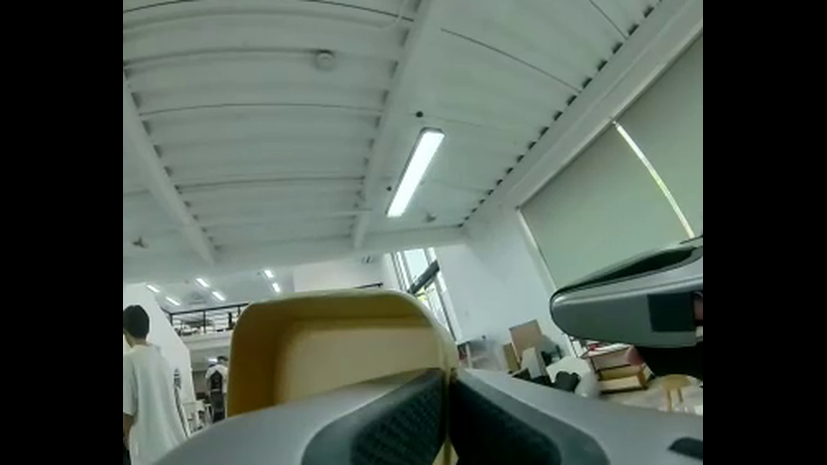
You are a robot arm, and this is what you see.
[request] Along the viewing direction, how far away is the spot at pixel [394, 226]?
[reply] About 13.0 feet.
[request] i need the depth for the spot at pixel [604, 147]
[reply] 7.8 feet or so.
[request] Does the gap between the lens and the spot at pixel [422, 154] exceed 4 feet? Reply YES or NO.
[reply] YES.
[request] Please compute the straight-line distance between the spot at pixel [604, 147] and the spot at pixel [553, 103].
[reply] I get 2.7 feet.
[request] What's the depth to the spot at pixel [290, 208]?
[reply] The camera is 9.3 feet from the spot at pixel [290, 208].
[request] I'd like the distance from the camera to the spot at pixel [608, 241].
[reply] 8.1 feet.
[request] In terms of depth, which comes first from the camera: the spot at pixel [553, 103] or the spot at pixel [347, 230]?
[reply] The nearer one is the spot at pixel [553, 103].
